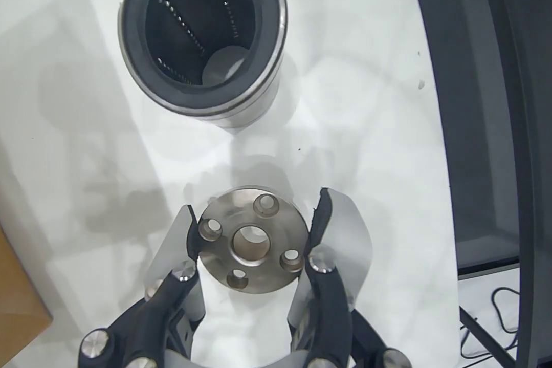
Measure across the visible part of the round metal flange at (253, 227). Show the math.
Physical size ≈ 5.1 cm
Edge pixels: (253, 187), (253, 293)
Apparent size = 293 − 187 = 106 px
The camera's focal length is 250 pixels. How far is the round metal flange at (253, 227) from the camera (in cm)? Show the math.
Depth = focal length × physical size ÷ apparent size = 250 × 5.1 ÷ 106 = 12.0 cm
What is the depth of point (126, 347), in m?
0.073
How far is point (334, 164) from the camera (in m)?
0.139
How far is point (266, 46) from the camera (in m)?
0.068
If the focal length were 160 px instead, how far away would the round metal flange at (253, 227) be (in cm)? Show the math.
Depth = focal length × physical size ÷ apparent size = 160 × 5.1 ÷ 106 = 7.7 cm
